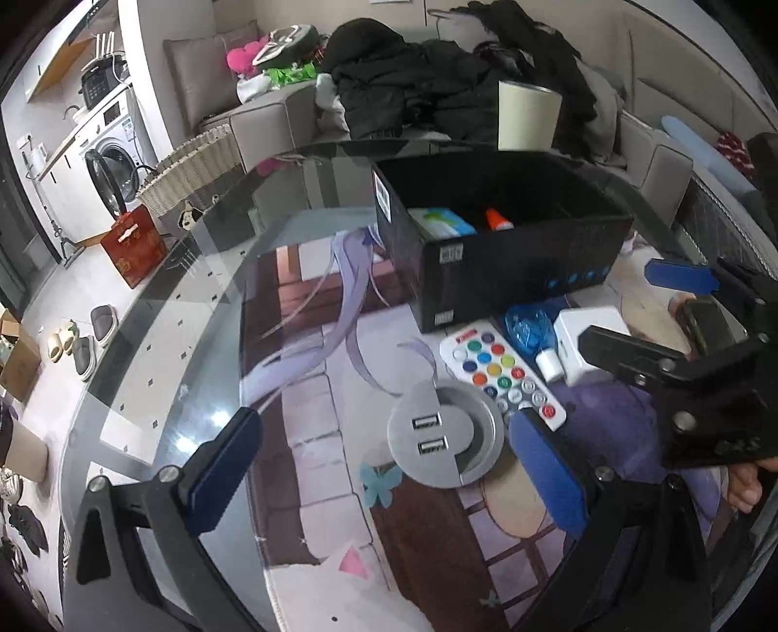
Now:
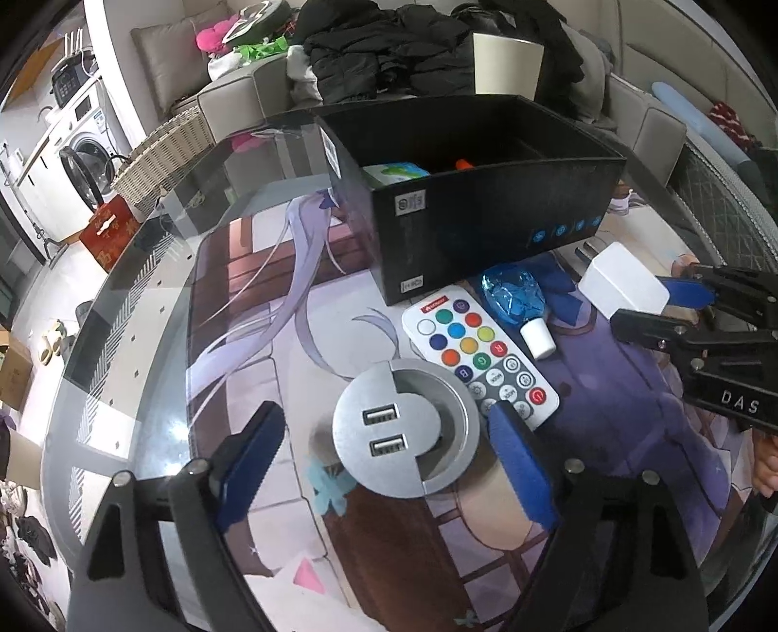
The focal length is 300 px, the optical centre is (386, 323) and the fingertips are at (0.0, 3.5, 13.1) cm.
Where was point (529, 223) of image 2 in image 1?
[547, 272]
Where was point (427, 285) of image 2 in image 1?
[458, 318]
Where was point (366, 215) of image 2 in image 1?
[414, 261]
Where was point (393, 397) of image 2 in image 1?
[436, 408]
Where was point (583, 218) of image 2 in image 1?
[593, 268]
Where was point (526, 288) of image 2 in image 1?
[541, 324]
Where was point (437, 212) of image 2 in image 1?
[471, 262]
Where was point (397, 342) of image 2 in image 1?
[435, 365]
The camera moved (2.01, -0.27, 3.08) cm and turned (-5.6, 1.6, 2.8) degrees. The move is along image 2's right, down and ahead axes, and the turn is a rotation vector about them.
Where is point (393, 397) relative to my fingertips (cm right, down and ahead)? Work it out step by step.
Same point in image 1: (436, 408)
Lens distortion: small
Corrected for the turn = (436, 408) rotated by (5.6, -1.6, -2.8) degrees = (430, 375)
Shift in x = 430 - 393 = 37 px
Pixels from centre = 430 - 386 = 44 px
Depth = (focal length * move right - pixels from centre * move ahead) / shift = (300 * 2.01 - 44 * 3.08) / 37 = (603 - 135.52) / 37 = 467.48 / 37 = 12.6 cm
Right of the camera = (x - centre x) * depth / focal length = (393 - 386) * 12.6 / 300 = 0.3 cm
Down from the camera = (y - centre y) * depth / focal length = (397 - 323) * 12.6 / 300 = 3.1 cm
Offset = (right, down, depth) - fingertips = (0.3, 3.1, 12.6) - (0.0, 3.5, 13.1) = (0.3, -0.4, -0.5) cm
Between the fingers? yes
